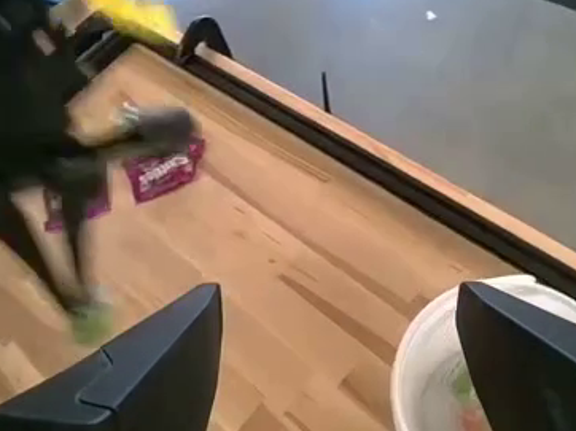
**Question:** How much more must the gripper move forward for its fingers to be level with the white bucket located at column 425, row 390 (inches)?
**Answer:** 8.7 in from the fingertips.

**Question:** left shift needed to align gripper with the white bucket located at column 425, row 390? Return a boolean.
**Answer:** false

